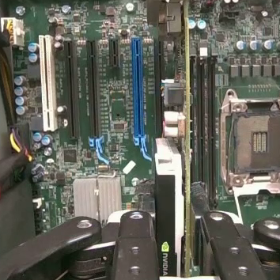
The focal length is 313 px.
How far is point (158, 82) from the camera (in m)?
0.29
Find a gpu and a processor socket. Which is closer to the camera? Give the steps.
Gpu: pixel (171, 190), depth ~ 12.3 cm
Processor socket: pixel (259, 135), depth ~ 30.1 cm
Compare the depths: 12.3 < 30.1
Closer: gpu
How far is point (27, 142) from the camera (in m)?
0.28
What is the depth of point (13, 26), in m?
0.26
